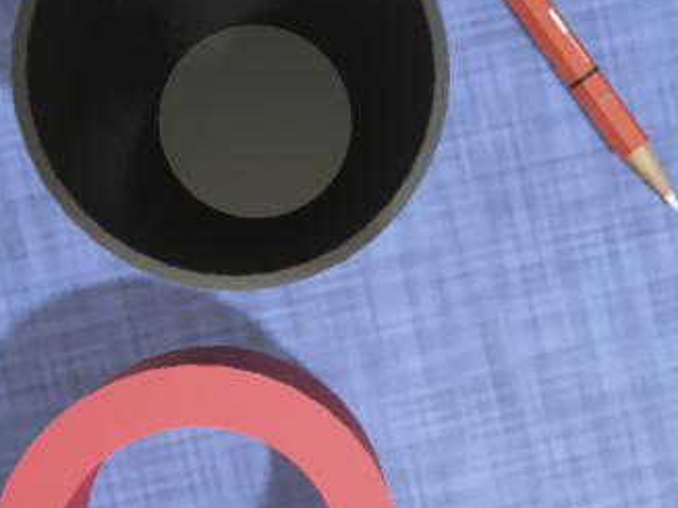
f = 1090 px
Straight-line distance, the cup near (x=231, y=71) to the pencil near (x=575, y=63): 10.2 cm.
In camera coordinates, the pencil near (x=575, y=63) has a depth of 32.3 cm.
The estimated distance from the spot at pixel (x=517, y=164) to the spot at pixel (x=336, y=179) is 5.7 cm.
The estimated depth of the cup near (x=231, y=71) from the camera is 32.6 cm.
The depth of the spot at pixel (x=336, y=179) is 32.0 cm.
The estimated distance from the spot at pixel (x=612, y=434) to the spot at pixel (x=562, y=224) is 6.7 cm.
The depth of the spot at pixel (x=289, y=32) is 32.6 cm.
